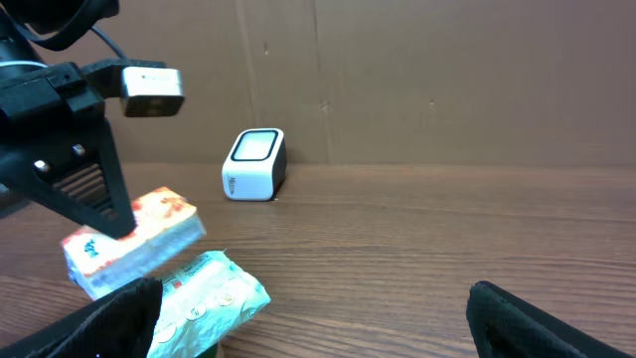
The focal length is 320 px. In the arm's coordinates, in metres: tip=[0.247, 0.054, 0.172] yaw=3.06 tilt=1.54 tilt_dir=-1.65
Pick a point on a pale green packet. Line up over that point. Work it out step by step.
Pale green packet: pixel (215, 296)
Going straight down, the gripper lands: below the image
Error right in the image ≈ -0.075 m
Error up in the image ≈ 0.085 m
Image right, in the arm's axes = (cos(yaw), sin(yaw)) = (cos(3.06), sin(3.06)) = (-0.997, 0.082)
Image up, in the arm's axes = (-sin(yaw), cos(yaw)) = (-0.082, -0.997)
Move = error right * image right + error up * image up = -0.075 * (-0.997, 0.082) + 0.085 * (-0.082, -0.997) = (0.068, -0.091) m
New position = tip + move = (0.247, 0.054) + (0.068, -0.091) = (0.315, -0.037) m
Length of the move = sqrt(0.068^2 + (-0.091)^2) = 0.114 m
Lined up already (within 0.02 m)? 0.114 >= 0.02, so no
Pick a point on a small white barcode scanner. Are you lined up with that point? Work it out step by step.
Small white barcode scanner: pixel (254, 165)
Going straight down, the gripper lands: below the image
Error right in the image ≈ -0.114 m
Error up in the image ≈ 0.406 m
Image right, in the arm's axes = (cos(yaw), sin(yaw)) = (cos(3.06), sin(3.06)) = (-0.997, 0.082)
Image up, in the arm's axes = (-sin(yaw), cos(yaw)) = (-0.082, -0.997)
Move = error right * image right + error up * image up = -0.114 * (-0.997, 0.082) + 0.406 * (-0.082, -0.997) = (0.080, -0.414) m
New position = tip + move = (0.247, 0.054) + (0.080, -0.414) = (0.327, -0.360) m
Length of the move = sqrt(0.080^2 + (-0.414)^2) = 0.422 m
Lined up (within 0.02 m)? 0.422 >= 0.02, so no
